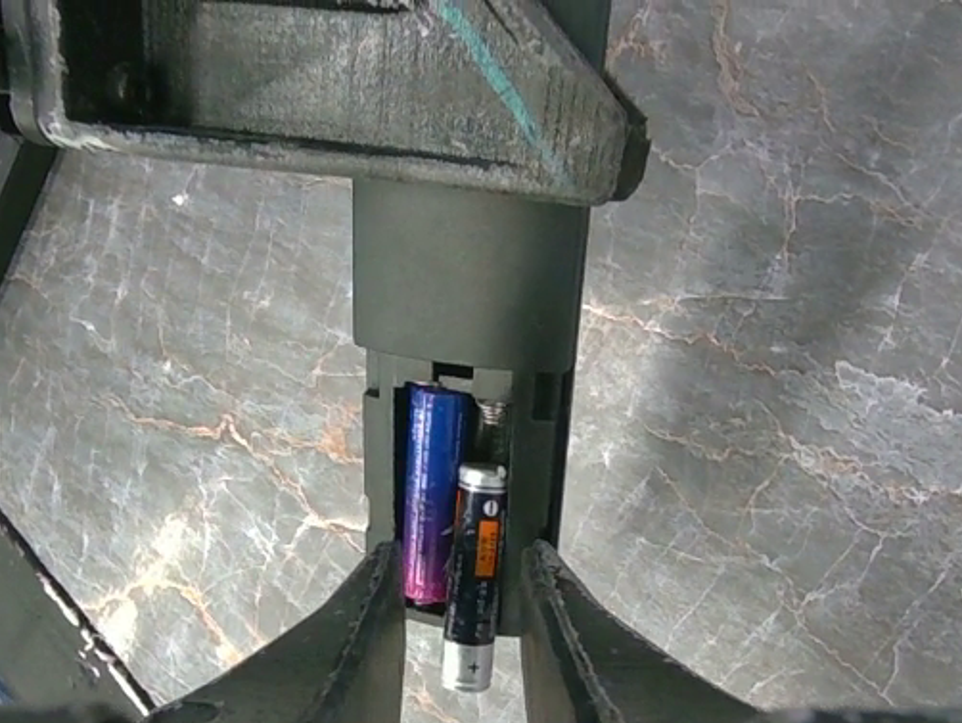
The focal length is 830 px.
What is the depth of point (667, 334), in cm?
21.7
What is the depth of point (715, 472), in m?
0.215
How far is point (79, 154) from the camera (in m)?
0.310
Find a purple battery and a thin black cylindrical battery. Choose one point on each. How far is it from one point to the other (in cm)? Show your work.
Purple battery: at (437, 407), depth: about 14.2 cm
Thin black cylindrical battery: at (483, 480), depth: about 14.5 cm
Gap across the image: about 1.5 cm
Depth gap = 14.5 - 14.2 = 0.3 cm
Straight-line distance = sqrt(gap across the image^2 + depth gap^2) = sqrt(1.5^2 + 0.3^2) = 1.5 cm
